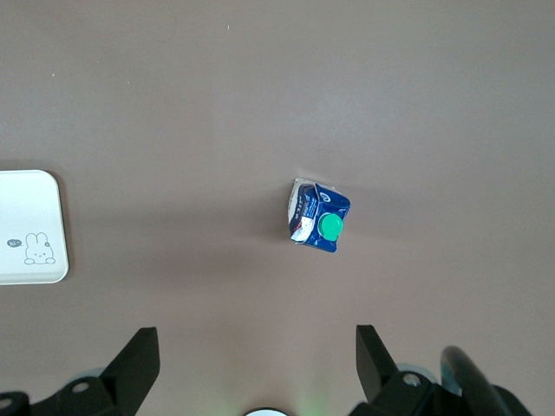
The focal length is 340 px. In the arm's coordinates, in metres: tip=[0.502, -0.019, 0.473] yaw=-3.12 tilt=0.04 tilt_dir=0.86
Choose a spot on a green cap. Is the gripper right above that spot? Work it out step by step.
Green cap: at (330, 224)
Going straight down, the gripper lands at: (277, 204)
Error right in the picture ≈ 0.073 m
Error up in the picture ≈ -0.002 m
Picture right, in the arm's axes = (cos(yaw), sin(yaw)) = (cos(-3.12), sin(-3.12)) = (-1.000, -0.022)
Picture up, in the arm's axes = (-sin(yaw), cos(yaw)) = (0.022, -1.000)
Move = error right * picture right + error up * picture up = 0.073 * (-1.000, -0.022) + (-0.002) * (0.022, -1.000) = (-0.073, 0.000) m
Goal = tip + move = (0.502, -0.019) + (-0.073, 0.000) = (0.429, -0.019) m
Length of the move = sqrt((-0.073)^2 + 0.000^2) = 0.073 m
Lined up (within 0.02 m)? 0.073 >= 0.02, so no
